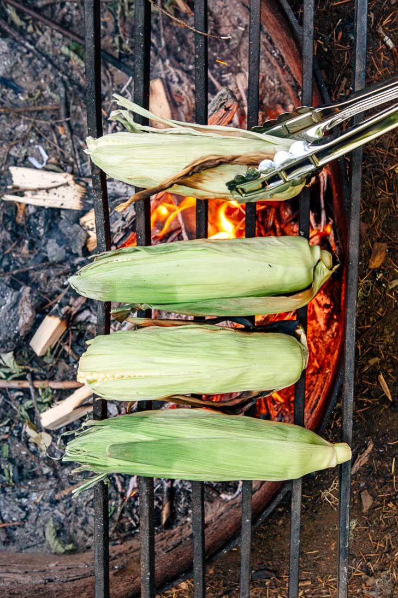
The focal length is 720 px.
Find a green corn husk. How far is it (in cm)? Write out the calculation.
Pixel: (202, 446)
Edge pixels: (68, 444), (350, 451)
Apparent size = √((350 - 68)² + (451 - 444)²) = 282 px
Actual size ≈ 24.9 cm
Depth = focal length · actual size / apparent size = 720 · 24.9 / 282 = 63.6 cm
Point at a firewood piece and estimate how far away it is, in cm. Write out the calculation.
Pixel: (67, 409)
Edge pixels: (42, 426), (92, 393)
Apparent size = √((92 - 42)² + (426 - 393)²) = 60 px
Actual size ≈ 6.8 cm
Depth = focal length · actual size / apparent size = 720 · 6.8 / 60 = 81.6 cm
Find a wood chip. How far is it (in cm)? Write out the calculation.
Pixel: (159, 102)
Edge pixels: (156, 78), (162, 128)
Apparent size = √((162 - 156)² + (128 - 78)²) = 50 px
Actual size ≈ 5.6 cm
Depth = focal length · actual size / apparent size = 720 · 5.6 / 50 = 80.6 cm
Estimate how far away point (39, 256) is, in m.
0.85
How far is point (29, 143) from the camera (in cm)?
84.5
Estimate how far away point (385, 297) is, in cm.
78.3
